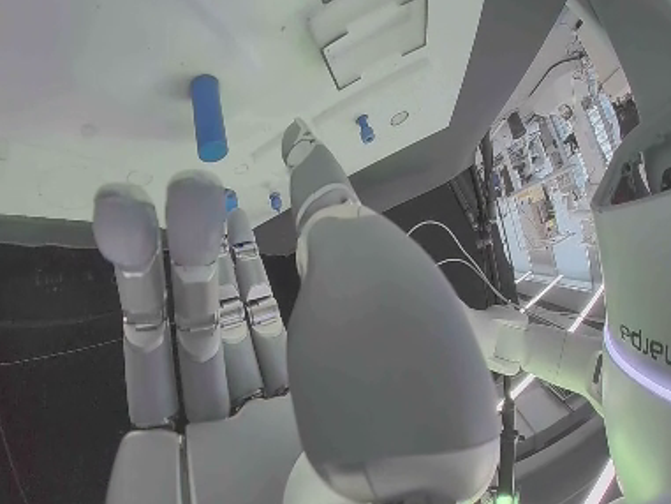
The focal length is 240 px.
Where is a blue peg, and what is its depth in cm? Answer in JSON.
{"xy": [210, 118], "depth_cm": 10.8}
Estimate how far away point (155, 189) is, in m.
0.201
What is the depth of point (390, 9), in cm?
10.0
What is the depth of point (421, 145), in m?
0.337
